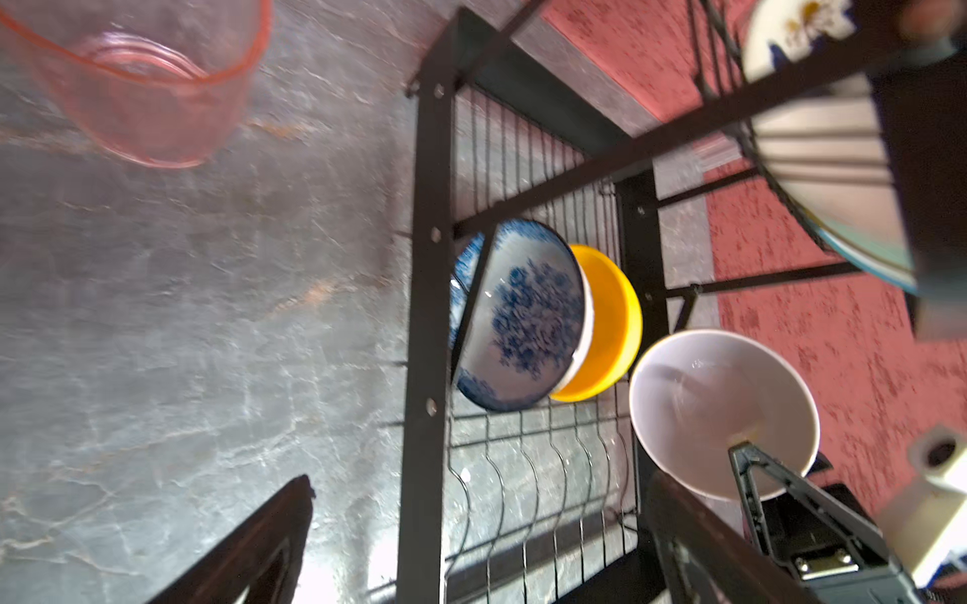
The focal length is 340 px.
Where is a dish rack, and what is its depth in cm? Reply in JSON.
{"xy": [545, 535], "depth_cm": 31.0}
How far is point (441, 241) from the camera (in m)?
0.205
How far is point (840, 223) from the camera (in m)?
0.149
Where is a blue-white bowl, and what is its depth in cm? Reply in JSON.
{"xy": [532, 309], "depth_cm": 24.8}
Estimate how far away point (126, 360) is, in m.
0.162
